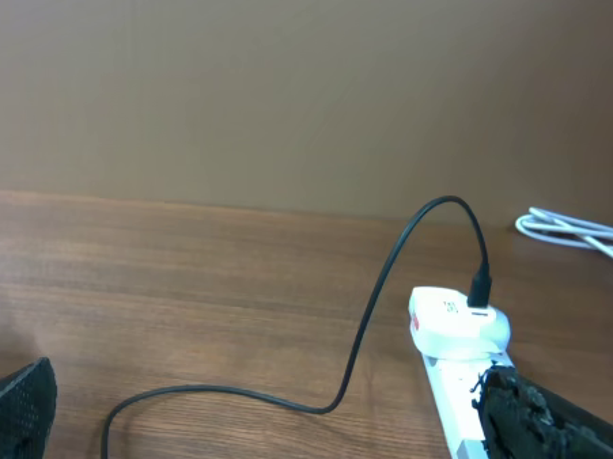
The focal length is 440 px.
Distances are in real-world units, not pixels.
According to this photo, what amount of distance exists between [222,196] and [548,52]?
0.452 m

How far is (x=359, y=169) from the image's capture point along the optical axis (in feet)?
2.023

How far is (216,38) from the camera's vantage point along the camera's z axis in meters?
0.537

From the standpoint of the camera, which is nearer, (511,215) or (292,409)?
(292,409)

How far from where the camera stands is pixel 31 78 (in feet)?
1.820

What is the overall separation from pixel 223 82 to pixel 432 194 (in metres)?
0.326

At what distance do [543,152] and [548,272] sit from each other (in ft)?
0.546

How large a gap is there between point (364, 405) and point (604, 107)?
49.9 cm

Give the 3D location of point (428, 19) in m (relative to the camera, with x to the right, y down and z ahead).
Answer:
(0.144, -0.249, 0.532)

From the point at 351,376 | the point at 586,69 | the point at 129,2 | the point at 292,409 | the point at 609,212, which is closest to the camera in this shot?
the point at 292,409

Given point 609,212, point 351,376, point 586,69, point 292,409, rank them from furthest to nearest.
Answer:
1. point 609,212
2. point 586,69
3. point 351,376
4. point 292,409

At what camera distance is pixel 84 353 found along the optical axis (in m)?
0.346

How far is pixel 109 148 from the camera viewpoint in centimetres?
59.9

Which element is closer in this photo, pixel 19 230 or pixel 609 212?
pixel 19 230

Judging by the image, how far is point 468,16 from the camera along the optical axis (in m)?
0.531

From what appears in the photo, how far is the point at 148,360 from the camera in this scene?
1.143ft

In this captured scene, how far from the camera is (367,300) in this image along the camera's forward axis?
17.96 inches

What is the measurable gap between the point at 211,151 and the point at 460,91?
13.12 inches

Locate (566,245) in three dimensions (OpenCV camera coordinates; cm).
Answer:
(34.5, 2.1, 61.7)

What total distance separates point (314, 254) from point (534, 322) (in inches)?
9.31

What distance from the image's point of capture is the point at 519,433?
0.085 metres

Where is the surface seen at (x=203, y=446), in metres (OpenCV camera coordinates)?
(-0.068, 0.143, 0.286)
